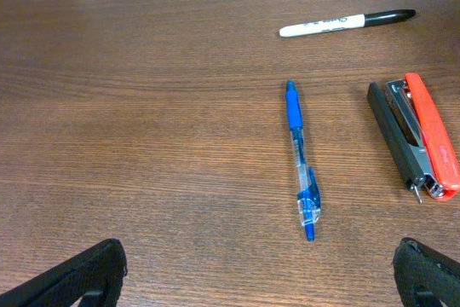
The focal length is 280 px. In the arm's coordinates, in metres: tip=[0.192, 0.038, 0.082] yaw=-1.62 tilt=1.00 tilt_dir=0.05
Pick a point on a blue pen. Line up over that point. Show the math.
Blue pen: at (308, 199)
Spot straight below the gripper: (283, 283)
Gap right in the image ≈ 0.020 m
Gap up in the image ≈ 0.052 m
Image right, in the arm's axes = (cos(yaw), sin(yaw)) = (cos(-1.62), sin(-1.62)) = (-0.049, -0.999)
Image up, in the arm's axes = (-sin(yaw), cos(yaw)) = (0.999, -0.049)
Move = gap right × image right + gap up × image up = 0.020 × (-0.049, -0.999) + 0.052 × (0.999, -0.049) = (0.051, -0.023) m
Target = tip + move = (0.192, 0.038) + (0.051, -0.023) = (0.243, 0.015) m
Distance to move = √(0.051² + (-0.023)²) = 0.056 m
Lined up before moving (within 0.02 m)? 0.056 ≥ 0.02, so no
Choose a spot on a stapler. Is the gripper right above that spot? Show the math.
Stapler: at (405, 110)
Spot straight below the gripper: (283, 283)
Gap right in the image ≈ 0.097 m
Gap up in the image ≈ 0.116 m
Image right, in the arm's axes = (cos(yaw), sin(yaw)) = (cos(-1.62), sin(-1.62)) = (-0.049, -0.999)
Image up, in the arm's axes = (-sin(yaw), cos(yaw)) = (0.999, -0.049)
Move = gap right × image right + gap up × image up = 0.097 × (-0.049, -0.999) + 0.116 × (0.999, -0.049) = (0.111, -0.103) m
Target = tip + move = (0.192, 0.038) + (0.111, -0.103) = (0.303, -0.065) m
Distance to move = √(0.111² + (-0.103)²) = 0.151 m
Lined up (within 0.02 m)? 0.151 ≥ 0.02, so no
